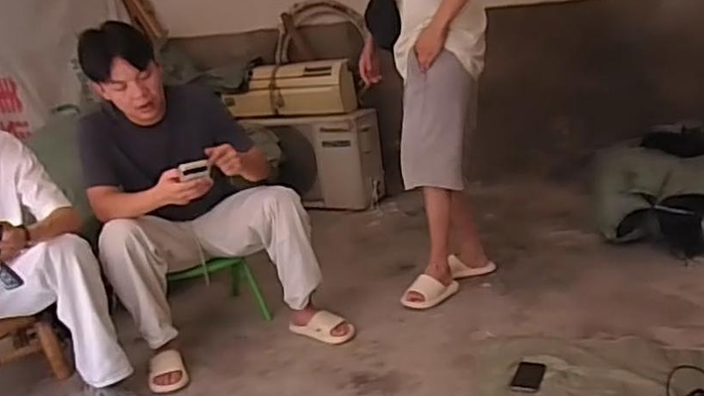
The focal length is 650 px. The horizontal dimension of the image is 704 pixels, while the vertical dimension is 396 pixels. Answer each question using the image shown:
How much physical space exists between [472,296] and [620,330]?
1.974 ft

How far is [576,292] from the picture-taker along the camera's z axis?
2322 mm

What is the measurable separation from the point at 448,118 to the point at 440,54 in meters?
0.212

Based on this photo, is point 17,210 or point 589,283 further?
point 589,283

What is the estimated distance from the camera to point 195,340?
7.708 feet

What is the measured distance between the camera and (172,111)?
2.204m

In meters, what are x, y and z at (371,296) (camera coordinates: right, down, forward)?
(0.085, 0.406, 2.617)

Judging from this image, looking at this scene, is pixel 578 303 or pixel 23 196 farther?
pixel 578 303

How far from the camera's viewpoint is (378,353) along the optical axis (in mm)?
2085

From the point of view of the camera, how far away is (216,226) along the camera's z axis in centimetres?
229.6

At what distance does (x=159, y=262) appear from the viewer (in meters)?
2.063

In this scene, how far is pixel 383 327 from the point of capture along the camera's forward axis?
7.556 feet

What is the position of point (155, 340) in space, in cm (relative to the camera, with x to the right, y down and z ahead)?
(-60.3, 44.9, 203.6)

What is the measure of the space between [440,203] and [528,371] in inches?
28.74

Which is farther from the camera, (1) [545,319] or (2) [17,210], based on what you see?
(1) [545,319]

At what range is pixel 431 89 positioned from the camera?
2.265 metres

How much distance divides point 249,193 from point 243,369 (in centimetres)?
58.7

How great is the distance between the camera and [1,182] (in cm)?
194.9

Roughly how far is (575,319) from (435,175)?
0.697m

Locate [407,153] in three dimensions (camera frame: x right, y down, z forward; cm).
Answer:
(20.2, -15.0, 233.5)

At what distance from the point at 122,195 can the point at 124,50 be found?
41.5cm
